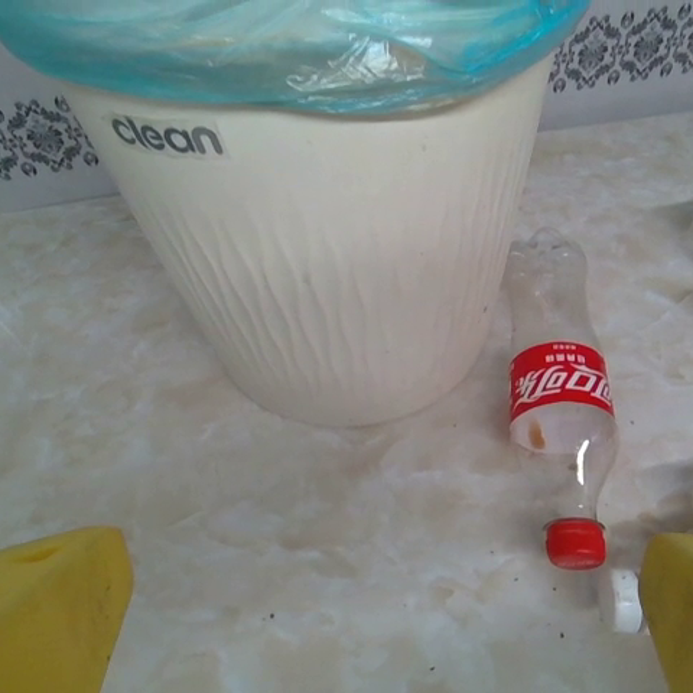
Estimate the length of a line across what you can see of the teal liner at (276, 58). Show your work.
Physical span: about 19.2 cm
Edges: (19, 58), (543, 58)
Span in the image = 543 - 19 = 524 px
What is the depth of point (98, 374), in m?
0.44
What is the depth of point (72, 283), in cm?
50.2
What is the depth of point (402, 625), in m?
0.31
